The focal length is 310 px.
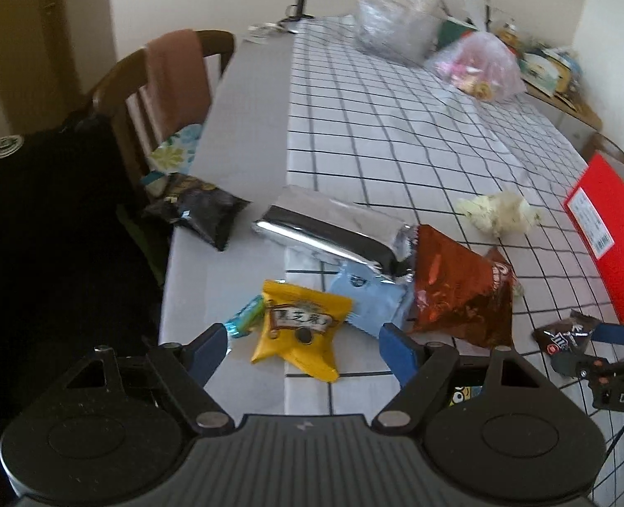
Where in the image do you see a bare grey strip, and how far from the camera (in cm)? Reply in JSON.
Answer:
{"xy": [248, 115], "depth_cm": 36.0}

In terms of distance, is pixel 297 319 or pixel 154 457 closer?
pixel 154 457

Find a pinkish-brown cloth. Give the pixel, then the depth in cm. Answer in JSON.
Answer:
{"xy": [174, 77], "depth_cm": 56.3}

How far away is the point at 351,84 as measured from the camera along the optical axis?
463mm

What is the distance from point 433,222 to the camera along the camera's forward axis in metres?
0.278

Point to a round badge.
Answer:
[1, 148]

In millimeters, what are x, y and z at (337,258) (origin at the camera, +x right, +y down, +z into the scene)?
(17, 4, 211)

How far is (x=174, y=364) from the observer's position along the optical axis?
7.9 cm

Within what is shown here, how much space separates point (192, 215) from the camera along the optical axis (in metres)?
0.213

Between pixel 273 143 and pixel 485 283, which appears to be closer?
pixel 485 283

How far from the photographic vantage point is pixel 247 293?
21.0cm

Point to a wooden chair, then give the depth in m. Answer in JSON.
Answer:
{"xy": [121, 102], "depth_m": 0.441}

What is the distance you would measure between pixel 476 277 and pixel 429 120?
1.080 ft

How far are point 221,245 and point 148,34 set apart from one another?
39.93 inches

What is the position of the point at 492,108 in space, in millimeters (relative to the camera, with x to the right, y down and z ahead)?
(394, -315, 538)

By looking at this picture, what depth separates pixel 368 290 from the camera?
0.206m

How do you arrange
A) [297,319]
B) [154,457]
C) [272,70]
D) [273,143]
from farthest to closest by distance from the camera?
[272,70] > [273,143] > [297,319] > [154,457]

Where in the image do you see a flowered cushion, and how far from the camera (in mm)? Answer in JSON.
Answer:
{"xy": [174, 148], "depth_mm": 618}

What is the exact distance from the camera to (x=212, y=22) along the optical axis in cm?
75.7

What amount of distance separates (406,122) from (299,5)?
58.4cm

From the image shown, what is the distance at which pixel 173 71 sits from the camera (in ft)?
1.805

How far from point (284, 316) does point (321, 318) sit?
2.2cm
